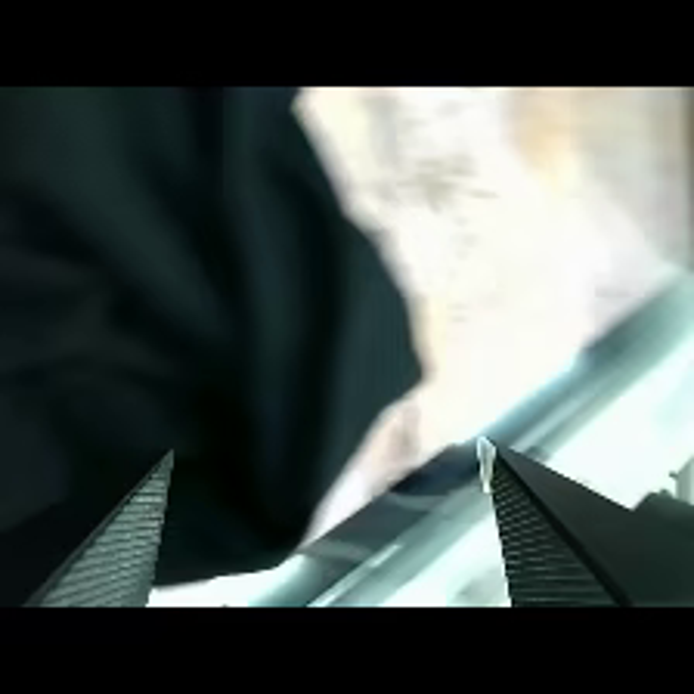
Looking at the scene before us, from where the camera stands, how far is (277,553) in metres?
0.485

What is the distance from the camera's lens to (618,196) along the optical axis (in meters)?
0.664

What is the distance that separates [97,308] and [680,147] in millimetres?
598

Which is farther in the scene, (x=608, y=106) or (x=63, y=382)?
(x=608, y=106)

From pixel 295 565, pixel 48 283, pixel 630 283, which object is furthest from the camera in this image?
pixel 630 283

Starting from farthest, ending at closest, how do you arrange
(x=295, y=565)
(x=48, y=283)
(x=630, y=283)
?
1. (x=630, y=283)
2. (x=295, y=565)
3. (x=48, y=283)

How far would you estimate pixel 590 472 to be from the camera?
0.718 meters

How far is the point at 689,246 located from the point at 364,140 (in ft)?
1.555

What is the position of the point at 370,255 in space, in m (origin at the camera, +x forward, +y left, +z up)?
(0.483, -0.030, 0.067)

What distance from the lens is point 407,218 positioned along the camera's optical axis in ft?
1.630

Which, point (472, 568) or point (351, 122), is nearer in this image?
point (351, 122)

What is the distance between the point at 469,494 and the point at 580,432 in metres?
0.158

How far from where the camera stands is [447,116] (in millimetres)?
501

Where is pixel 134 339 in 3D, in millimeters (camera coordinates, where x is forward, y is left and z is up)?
(386, 98, 10)

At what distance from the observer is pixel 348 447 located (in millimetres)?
508

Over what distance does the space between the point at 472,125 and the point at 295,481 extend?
274mm

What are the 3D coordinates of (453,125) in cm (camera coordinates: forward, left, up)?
(50.7, -8.9, 15.9)

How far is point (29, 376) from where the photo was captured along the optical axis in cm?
35.5

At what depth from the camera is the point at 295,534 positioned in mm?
493

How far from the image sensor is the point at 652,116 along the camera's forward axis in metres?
0.670

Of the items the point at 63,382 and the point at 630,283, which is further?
the point at 630,283

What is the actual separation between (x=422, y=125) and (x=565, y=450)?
0.350 metres

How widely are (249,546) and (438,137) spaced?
0.970 ft
